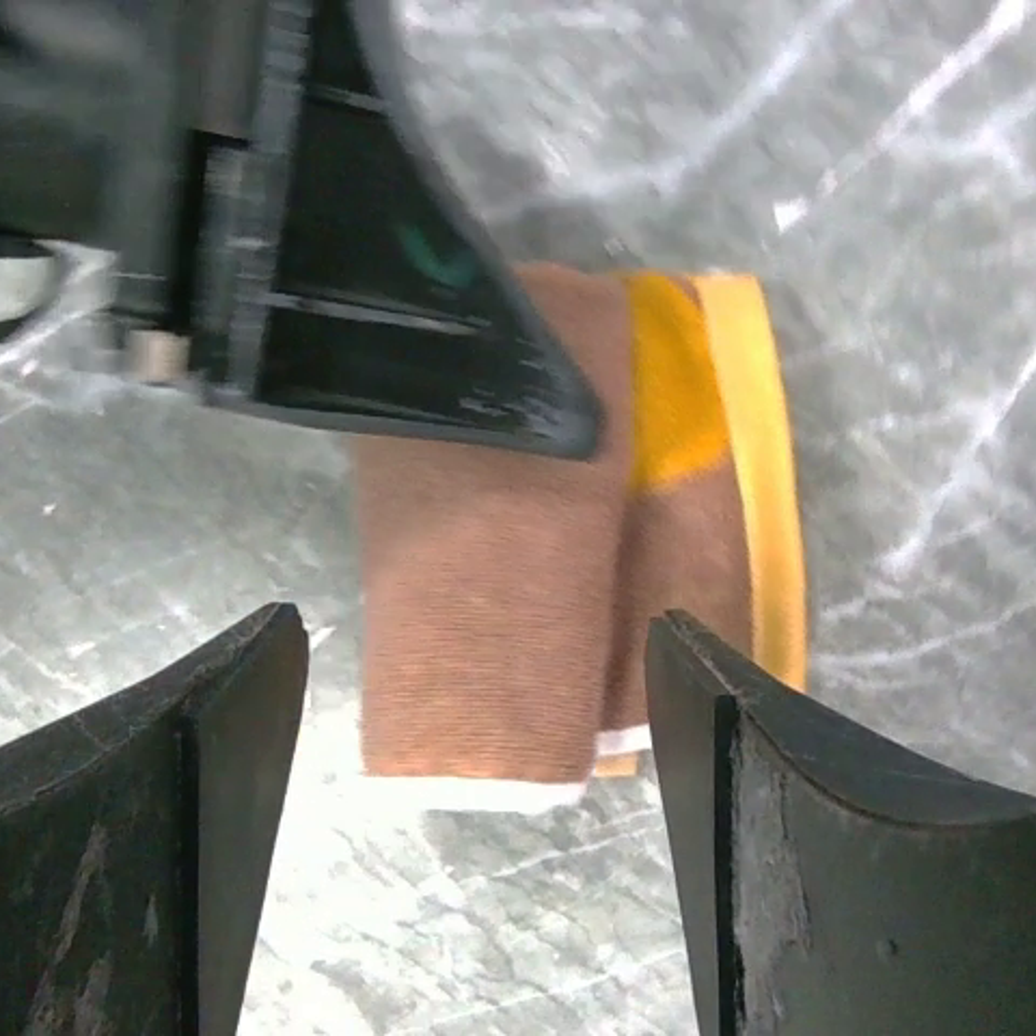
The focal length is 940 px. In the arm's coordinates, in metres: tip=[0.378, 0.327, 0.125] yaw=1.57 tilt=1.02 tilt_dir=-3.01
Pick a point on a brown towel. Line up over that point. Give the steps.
Brown towel: at (534, 551)
Going straight down, the gripper lands at: (549, 633)
Gap right in the picture: about -0.003 m
Gap up in the picture: about 0.019 m
Picture right, in the arm's axes = (cos(yaw), sin(yaw)) = (cos(1.57), sin(1.57)) = (0.001, 1.000)
Picture up, in the arm's axes = (-sin(yaw), cos(yaw)) = (-1.000, 0.001)
Move = gap right * picture right + gap up * picture up = -0.003 * (0.001, 1.000) + 0.019 * (-1.000, 0.001) = (-0.019, -0.003) m
Target = tip + move = (0.378, 0.327) + (-0.019, -0.003) = (0.359, 0.324) m
Distance to move = sqrt((-0.019)^2 + (-0.003)^2) = 0.019 m
Lined up to begin with (within 0.02 m)? 0.019 < 0.02, so yes
